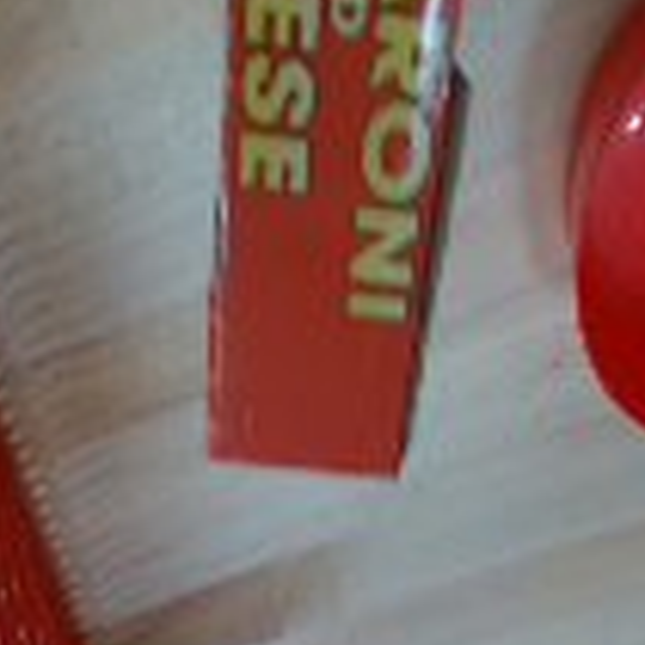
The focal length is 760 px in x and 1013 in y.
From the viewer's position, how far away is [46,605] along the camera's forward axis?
331 mm

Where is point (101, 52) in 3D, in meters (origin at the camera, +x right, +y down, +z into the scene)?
(-0.074, -0.068, 0.256)

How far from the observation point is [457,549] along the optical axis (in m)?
0.352

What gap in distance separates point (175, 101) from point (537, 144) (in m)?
0.132

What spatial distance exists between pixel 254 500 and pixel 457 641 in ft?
0.389

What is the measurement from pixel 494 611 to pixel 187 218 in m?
0.207

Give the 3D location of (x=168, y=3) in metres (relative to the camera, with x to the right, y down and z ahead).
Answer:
(-0.050, -0.078, 0.251)

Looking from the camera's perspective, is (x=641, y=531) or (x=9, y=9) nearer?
(x=9, y=9)

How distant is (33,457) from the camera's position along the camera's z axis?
1.038 ft

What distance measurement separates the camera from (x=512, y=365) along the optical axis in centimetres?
31.8

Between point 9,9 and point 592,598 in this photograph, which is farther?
point 592,598

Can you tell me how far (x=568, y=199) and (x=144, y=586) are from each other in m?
0.222

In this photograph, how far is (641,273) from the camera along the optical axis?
30.4 centimetres

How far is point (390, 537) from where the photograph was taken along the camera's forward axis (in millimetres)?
347

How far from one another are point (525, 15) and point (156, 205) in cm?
13.9

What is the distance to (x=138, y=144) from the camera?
0.268 m

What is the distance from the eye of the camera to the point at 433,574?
35.7 cm

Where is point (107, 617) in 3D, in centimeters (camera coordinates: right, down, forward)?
(-10.1, 10.3, 35.3)

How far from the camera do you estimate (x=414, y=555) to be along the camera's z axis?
0.352 metres

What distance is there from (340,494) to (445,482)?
0.047 metres
